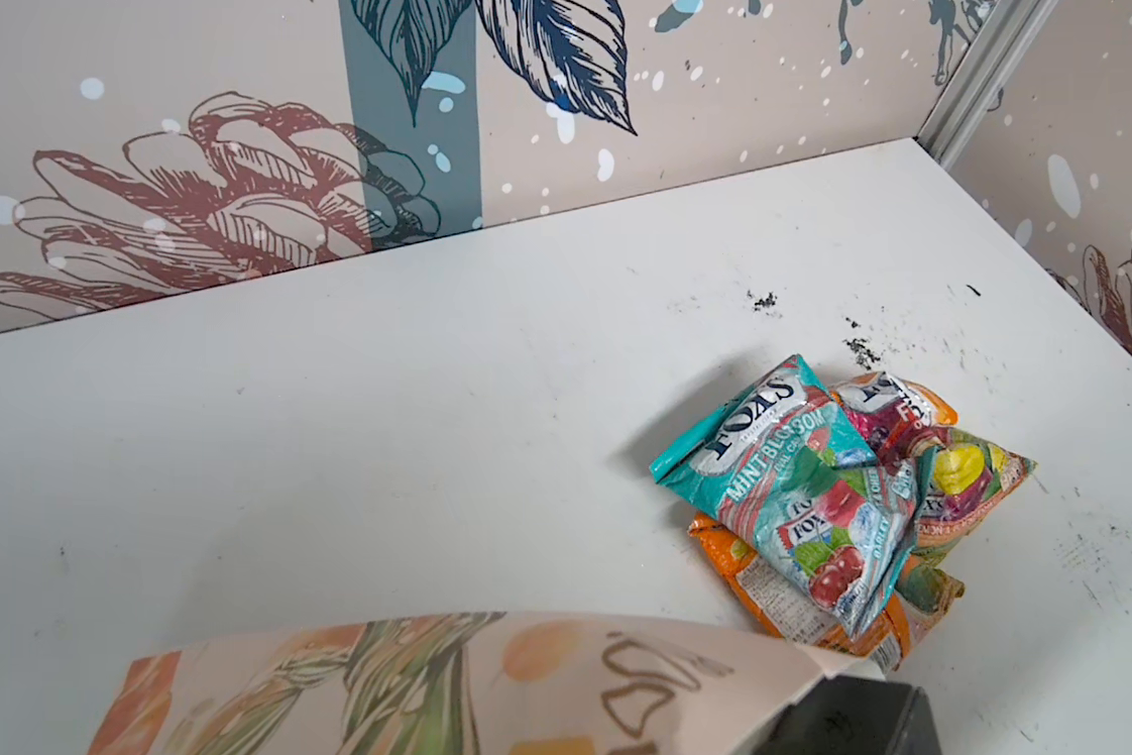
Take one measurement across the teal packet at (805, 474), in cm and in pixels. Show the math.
True span: about 13.4 cm
Endpoints: (723, 408), (906, 554)
Span in the image = sqrt((906 - 723)^2 + (554 - 408)^2) = 234 px
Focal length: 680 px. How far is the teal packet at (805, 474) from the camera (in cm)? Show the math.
Depth = focal length * true span / span in the image = 680 * 13.4 / 234 = 38.9 cm
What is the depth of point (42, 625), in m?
0.324
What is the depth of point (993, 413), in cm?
56.5
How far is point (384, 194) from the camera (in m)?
0.492
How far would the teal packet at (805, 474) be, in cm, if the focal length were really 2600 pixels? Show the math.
Depth = focal length * true span / span in the image = 2600 * 13.4 / 234 = 148.9 cm
